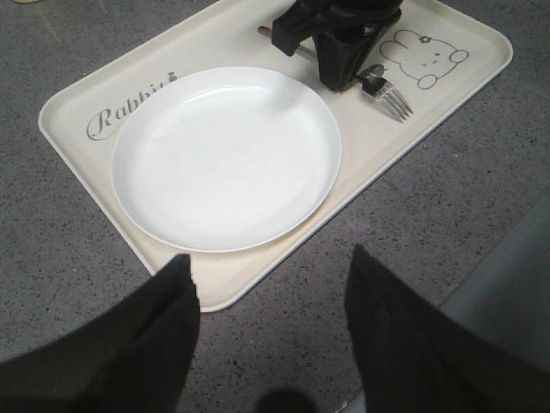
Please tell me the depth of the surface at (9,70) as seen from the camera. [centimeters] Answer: Close to 43.9 cm.
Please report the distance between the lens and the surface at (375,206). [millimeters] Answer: About 325 mm from the camera.
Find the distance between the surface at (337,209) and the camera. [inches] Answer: 12.4 in, roughly.
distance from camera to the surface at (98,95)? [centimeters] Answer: I'd estimate 40.6 cm.
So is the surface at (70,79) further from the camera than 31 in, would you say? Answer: No.
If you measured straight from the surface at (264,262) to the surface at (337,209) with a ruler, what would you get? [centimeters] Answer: About 6.8 cm apart.
